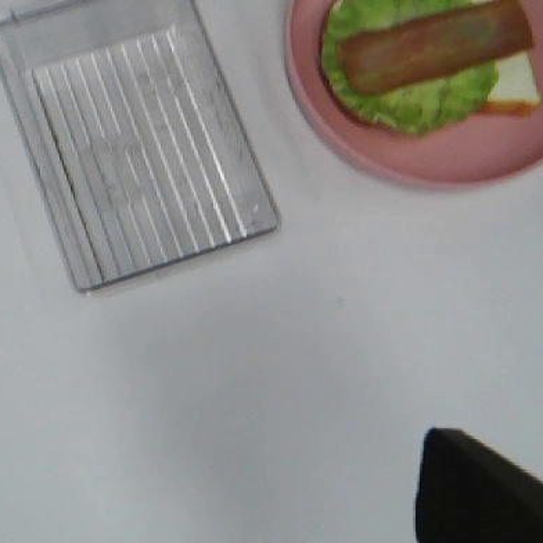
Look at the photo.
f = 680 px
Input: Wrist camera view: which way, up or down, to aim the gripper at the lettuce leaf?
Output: Up
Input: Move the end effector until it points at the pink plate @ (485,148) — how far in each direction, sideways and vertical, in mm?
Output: 205 millimetres to the right, 4 millimetres up
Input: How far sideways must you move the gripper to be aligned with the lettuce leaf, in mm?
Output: 158 millimetres to the right
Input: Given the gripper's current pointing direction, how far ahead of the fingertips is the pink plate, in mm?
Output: 366 millimetres
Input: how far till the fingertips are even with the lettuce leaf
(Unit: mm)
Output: 359 millimetres
